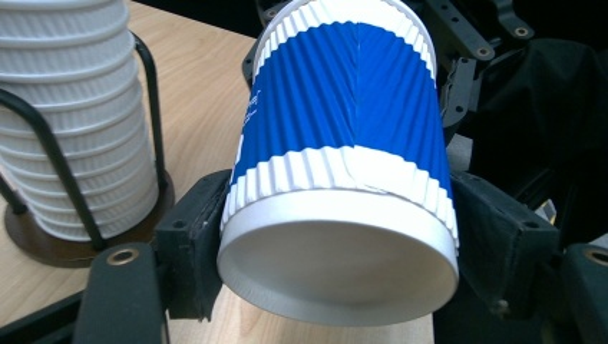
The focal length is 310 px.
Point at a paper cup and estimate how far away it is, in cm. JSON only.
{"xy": [336, 255], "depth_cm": 6.7}
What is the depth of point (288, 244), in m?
0.065
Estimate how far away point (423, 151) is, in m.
0.071
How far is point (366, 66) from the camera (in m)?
0.078
